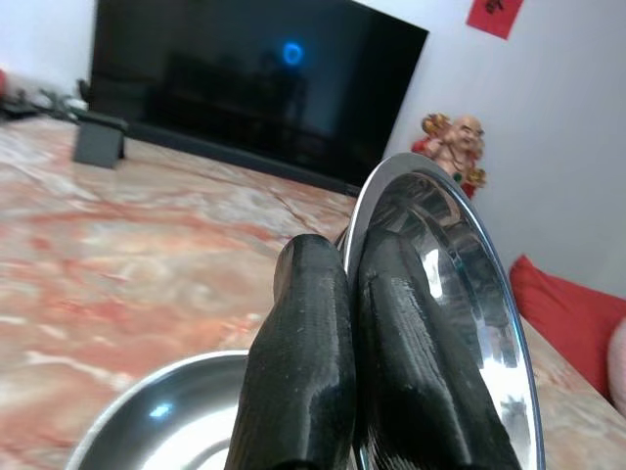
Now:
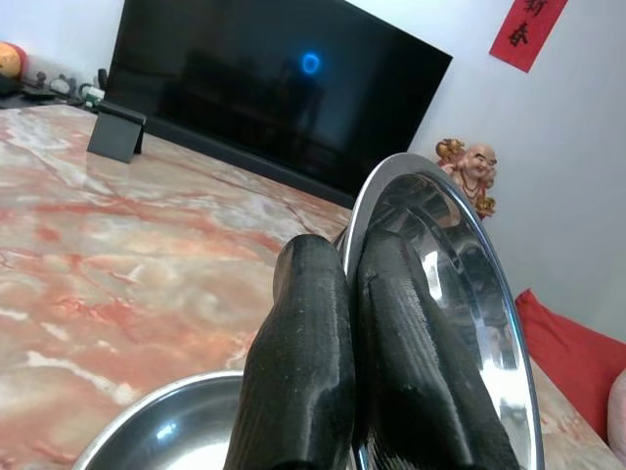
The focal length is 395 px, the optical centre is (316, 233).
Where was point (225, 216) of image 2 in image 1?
[213, 211]
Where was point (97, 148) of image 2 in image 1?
[80, 157]
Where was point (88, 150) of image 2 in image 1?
[72, 160]
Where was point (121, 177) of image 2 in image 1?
[107, 183]
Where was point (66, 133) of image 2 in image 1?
[48, 146]
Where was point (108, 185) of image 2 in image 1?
[94, 192]
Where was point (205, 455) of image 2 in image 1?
[201, 429]
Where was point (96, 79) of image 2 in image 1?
[75, 90]
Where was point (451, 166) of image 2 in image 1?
[438, 142]
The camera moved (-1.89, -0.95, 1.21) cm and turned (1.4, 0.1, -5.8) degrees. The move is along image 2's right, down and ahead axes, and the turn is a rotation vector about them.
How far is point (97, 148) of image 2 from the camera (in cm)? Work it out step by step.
In image 1: (80, 157)
Lens distortion: small
Without the rotation = (80, 157) rotated by (-1.4, -0.1, 5.8) degrees = (89, 144)
Shift in x = 89 - 97 = -8 px, too small to triangulate
Depth ≈ 61.1 cm
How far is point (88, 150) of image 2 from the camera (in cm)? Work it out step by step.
In image 1: (72, 160)
Lens distortion: small
Without the rotation = (72, 160) rotated by (-1.4, -0.1, 5.8) degrees = (80, 146)
Shift in x = 80 - 88 = -8 px, too small to triangulate
Depth ≈ 60.8 cm
